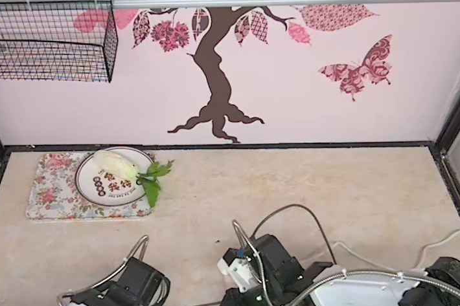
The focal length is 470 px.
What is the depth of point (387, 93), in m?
1.182
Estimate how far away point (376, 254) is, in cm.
102.8
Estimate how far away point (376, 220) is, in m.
1.087
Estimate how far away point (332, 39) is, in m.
1.061
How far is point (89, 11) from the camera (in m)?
0.940
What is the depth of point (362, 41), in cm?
106.6
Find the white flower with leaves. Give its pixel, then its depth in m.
(120, 162), 1.126 m
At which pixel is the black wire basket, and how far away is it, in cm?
(11, 23), 94.9 cm
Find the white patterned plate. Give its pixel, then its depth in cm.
(109, 176), 116.0 cm
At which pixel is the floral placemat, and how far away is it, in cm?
(54, 194), 113.3 cm
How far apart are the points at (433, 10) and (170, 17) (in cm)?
56.8
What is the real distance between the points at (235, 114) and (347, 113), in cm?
28.9
